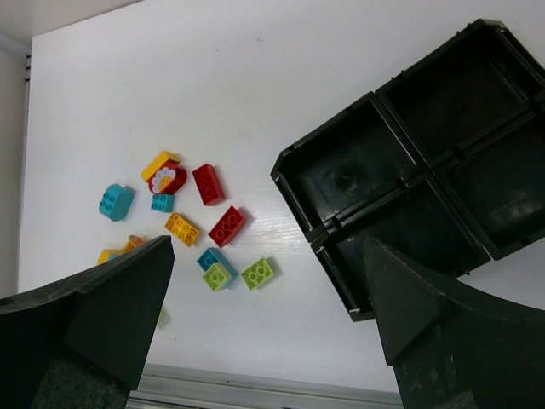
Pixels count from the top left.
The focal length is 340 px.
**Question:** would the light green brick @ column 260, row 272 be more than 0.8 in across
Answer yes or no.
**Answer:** Yes.

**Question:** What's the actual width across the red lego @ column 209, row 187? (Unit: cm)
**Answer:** Approx. 3.8 cm.

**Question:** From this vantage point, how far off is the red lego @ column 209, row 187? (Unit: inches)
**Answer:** Approx. 21.6 in.

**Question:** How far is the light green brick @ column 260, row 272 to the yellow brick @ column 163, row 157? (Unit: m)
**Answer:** Approx. 0.258 m.

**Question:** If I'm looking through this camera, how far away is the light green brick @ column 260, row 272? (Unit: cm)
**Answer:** Approx. 50.8 cm.

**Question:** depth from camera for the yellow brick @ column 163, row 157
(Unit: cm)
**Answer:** Approx. 57.4 cm.

